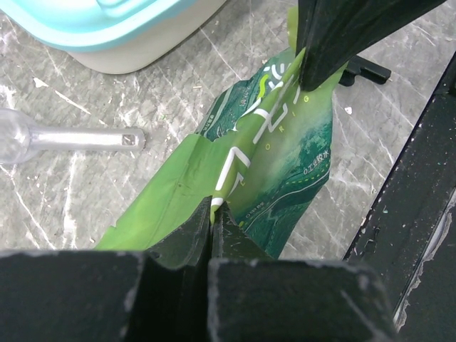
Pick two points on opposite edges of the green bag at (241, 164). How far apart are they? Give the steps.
Actual size ≈ 10.9 cm
Endpoints: (198, 129), (301, 215)
Size in the image = √((301 − 198)² + (215 − 129)²) = 134 px
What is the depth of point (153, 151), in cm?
32.1
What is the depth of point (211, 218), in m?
0.115
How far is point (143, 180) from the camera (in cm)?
31.2
